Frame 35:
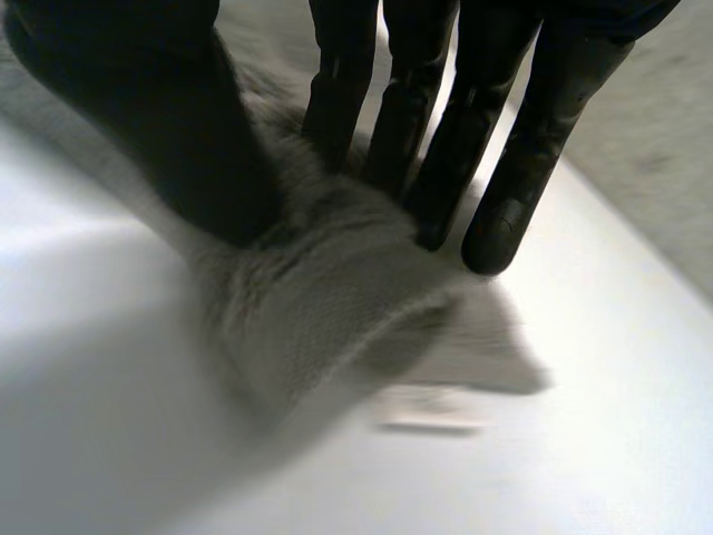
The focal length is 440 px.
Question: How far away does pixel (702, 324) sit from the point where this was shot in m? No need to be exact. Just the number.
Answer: 0.49

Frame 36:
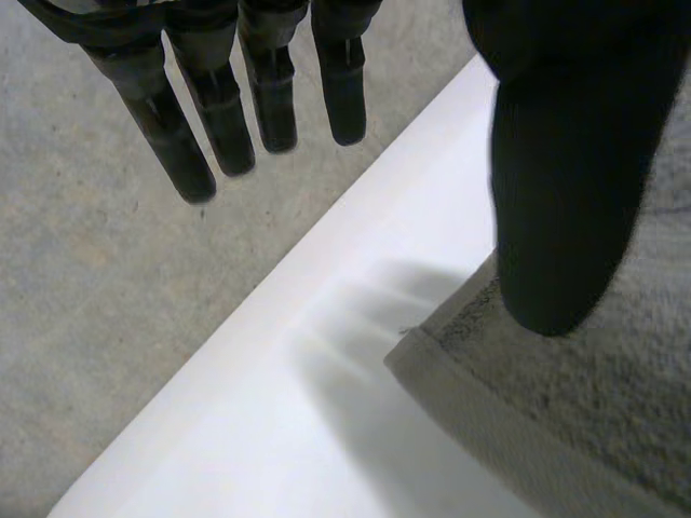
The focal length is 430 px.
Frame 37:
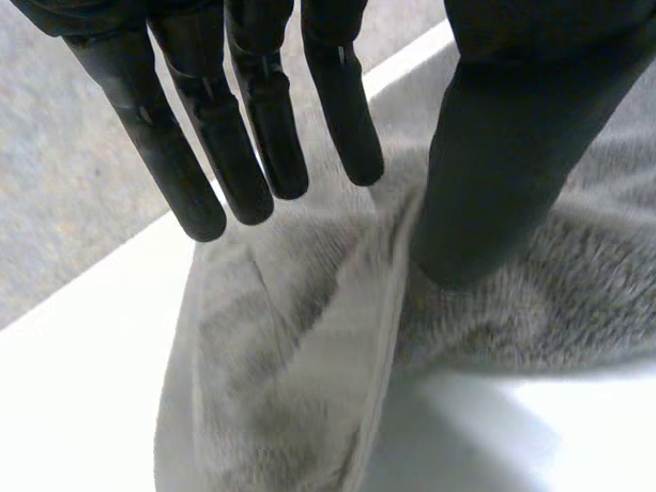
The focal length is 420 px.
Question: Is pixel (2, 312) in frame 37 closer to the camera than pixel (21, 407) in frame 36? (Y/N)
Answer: N

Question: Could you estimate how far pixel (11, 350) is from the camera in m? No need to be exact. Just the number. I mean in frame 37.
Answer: 0.48

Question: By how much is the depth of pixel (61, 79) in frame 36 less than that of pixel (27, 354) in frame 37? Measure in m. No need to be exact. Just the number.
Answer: 0.06

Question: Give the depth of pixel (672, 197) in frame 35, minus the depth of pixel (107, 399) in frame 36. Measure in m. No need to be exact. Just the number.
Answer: 0.11

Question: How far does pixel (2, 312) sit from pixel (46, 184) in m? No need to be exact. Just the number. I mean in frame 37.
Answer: 0.18

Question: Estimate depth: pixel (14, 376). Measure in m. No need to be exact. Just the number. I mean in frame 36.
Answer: 0.41

